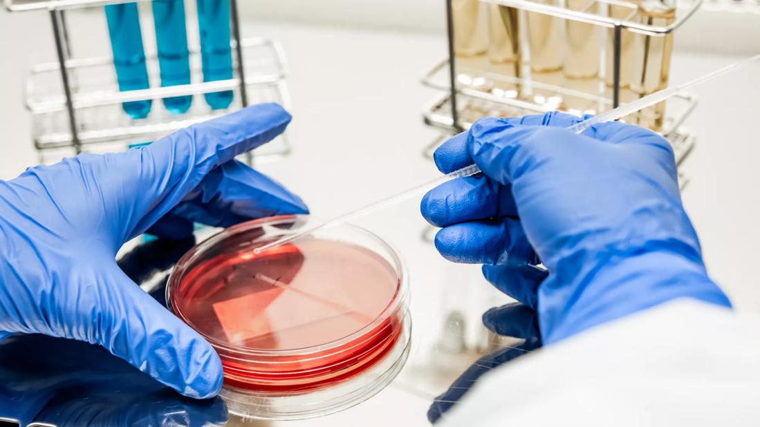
**Question:** Give your best guess for how wide the petri dish at [297, 316] is. Answer in meters. No need to be exact. Format: JSON
**Answer:** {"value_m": 0.10}

